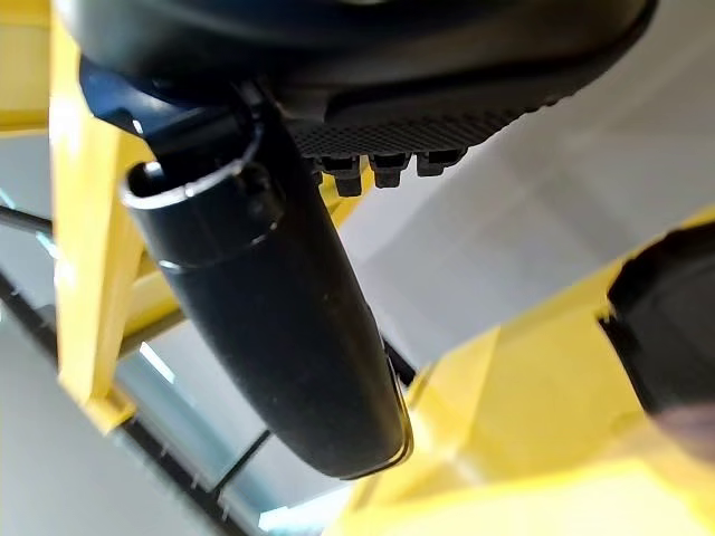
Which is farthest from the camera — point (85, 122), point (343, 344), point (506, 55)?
point (85, 122)

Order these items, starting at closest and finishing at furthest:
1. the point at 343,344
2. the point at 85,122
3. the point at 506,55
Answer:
1. the point at 506,55
2. the point at 343,344
3. the point at 85,122

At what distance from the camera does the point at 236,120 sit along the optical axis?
0.05 meters

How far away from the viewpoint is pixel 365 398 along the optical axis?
0.08m

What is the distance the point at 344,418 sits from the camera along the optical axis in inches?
3.11

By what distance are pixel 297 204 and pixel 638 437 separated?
0.26 metres

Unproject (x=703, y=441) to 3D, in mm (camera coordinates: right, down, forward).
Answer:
(179, 85, 169)

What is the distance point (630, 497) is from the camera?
16.0cm

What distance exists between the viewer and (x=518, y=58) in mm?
50

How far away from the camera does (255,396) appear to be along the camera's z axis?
2.82 inches

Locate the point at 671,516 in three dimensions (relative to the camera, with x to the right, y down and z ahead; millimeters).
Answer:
(136, 103, 140)

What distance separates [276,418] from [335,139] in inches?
2.45

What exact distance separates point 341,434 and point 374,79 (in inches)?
2.95

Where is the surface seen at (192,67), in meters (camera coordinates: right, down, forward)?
(-0.024, -0.031, 0.049)

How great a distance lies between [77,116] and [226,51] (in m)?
0.18

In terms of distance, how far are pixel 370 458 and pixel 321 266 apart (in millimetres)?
56

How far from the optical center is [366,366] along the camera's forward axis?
0.08m

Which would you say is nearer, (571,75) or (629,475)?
(571,75)

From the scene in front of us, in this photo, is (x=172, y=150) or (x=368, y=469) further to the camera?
(x=368, y=469)

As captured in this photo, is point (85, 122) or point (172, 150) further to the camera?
point (85, 122)

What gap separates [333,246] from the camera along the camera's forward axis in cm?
6.6

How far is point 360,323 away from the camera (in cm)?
7.3
